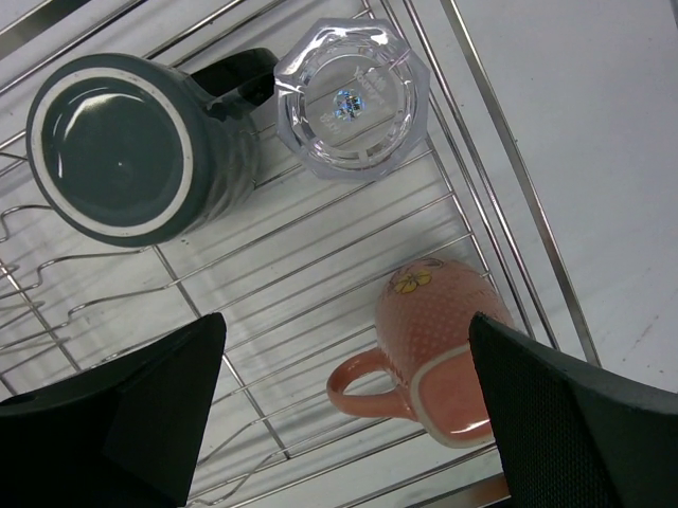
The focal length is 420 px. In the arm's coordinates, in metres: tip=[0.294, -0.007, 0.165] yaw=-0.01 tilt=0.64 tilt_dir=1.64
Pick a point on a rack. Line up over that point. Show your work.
Rack: at (295, 267)
Spot straight below the gripper: (358, 238)
Error right in the image ≈ -0.047 m
Error up in the image ≈ -0.025 m
Image right, in the arm's axes = (cos(yaw), sin(yaw)) = (cos(-0.01), sin(-0.01)) = (1.000, -0.010)
Image up, in the arm's axes = (-sin(yaw), cos(yaw)) = (0.010, 1.000)
Move = error right * image right + error up * image up = -0.047 * (1.000, -0.010) + (-0.025) * (0.010, 1.000) = (-0.047, -0.025) m
New position = tip + move = (0.294, -0.007) + (-0.047, -0.025) = (0.247, -0.032) m
Length of the move = sqrt((-0.047)^2 + (-0.025)^2) = 0.053 m
Already lined up (within 0.02 m)? 0.053 >= 0.02, so no
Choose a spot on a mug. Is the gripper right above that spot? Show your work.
Mug: at (429, 301)
Spot straight below the gripper: (358, 238)
Error right in the image ≈ 0.040 m
Error up in the image ≈ -0.019 m
Image right, in the arm's axes = (cos(yaw), sin(yaw)) = (cos(-0.01), sin(-0.01)) = (1.000, -0.010)
Image up, in the arm's axes = (-sin(yaw), cos(yaw)) = (0.010, 1.000)
Move = error right * image right + error up * image up = 0.040 * (1.000, -0.010) + (-0.019) * (0.010, 1.000) = (0.040, -0.019) m
New position = tip + move = (0.294, -0.007) + (0.040, -0.019) = (0.334, -0.026) m
Length of the move = sqrt(0.040^2 + (-0.019)^2) = 0.044 m
Lined up (within 0.02 m)? 0.044 >= 0.02, so no
